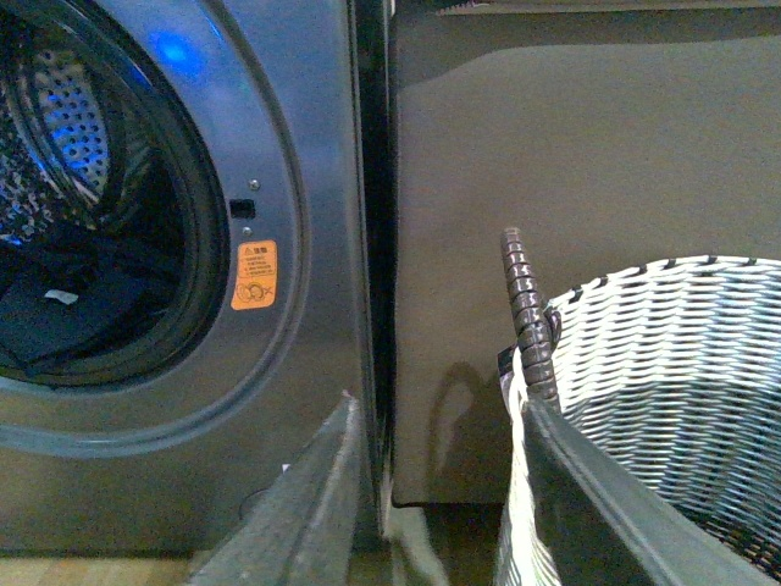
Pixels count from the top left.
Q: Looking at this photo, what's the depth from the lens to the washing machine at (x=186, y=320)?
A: 41.7 cm
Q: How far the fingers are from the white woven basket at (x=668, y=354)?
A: 40.8 cm
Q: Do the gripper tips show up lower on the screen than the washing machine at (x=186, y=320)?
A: yes
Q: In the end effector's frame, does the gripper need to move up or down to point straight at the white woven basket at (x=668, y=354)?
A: down
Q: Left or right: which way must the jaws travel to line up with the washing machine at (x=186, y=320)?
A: left
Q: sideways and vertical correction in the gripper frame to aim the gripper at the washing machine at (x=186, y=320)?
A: left by 18.5 cm, down by 15.5 cm
